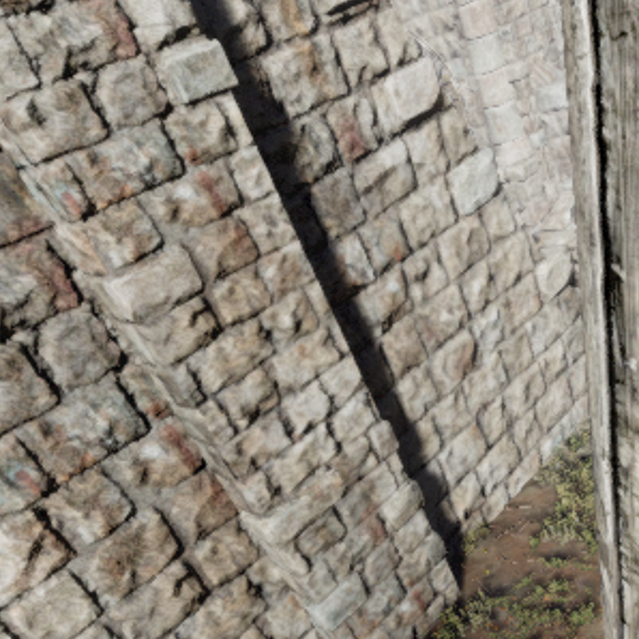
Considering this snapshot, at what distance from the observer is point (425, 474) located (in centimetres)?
657

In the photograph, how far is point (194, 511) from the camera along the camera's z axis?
5.20 meters

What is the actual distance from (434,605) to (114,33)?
5.17 metres

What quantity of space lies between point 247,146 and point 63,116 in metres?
1.11

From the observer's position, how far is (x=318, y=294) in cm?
523

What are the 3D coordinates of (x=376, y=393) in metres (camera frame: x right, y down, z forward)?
(0.53, 0.68, 6.14)

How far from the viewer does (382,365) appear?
6157 mm

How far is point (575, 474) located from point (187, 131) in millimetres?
5283

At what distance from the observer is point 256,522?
513 cm

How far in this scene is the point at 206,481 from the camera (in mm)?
5239

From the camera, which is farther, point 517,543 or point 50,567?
point 517,543

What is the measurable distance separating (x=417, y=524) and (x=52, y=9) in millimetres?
4502

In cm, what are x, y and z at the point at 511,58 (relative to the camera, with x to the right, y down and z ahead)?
(373, -490, 1332)

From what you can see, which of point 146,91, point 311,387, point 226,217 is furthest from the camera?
point 311,387

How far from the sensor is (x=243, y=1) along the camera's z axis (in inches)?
205

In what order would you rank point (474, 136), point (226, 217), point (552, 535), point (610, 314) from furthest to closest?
point (474, 136) → point (552, 535) → point (226, 217) → point (610, 314)

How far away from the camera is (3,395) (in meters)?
4.47

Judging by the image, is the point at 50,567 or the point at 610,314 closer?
the point at 610,314

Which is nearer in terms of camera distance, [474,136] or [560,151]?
[560,151]

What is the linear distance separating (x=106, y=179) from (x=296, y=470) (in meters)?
2.35

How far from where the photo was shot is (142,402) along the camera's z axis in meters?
4.94

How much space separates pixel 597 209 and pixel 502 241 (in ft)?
19.8

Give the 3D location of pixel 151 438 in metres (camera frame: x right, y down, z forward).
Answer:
(-1.13, 0.86, 4.99)
